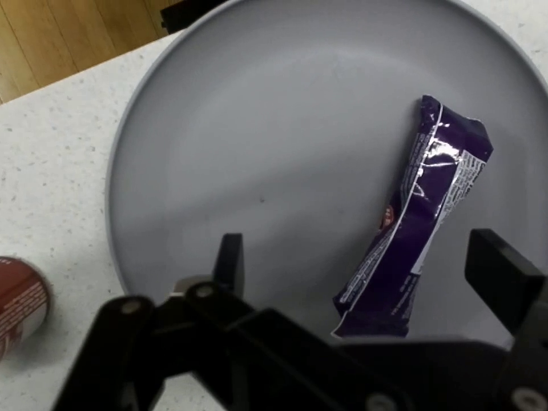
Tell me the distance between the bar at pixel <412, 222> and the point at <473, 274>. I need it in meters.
about 0.063 m

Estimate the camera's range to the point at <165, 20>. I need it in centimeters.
about 96.7 cm

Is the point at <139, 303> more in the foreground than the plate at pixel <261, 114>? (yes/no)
yes

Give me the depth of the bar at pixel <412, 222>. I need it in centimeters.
about 21.7 cm

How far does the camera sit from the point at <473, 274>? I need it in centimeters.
about 15.6 cm

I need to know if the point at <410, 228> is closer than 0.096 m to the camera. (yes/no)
no

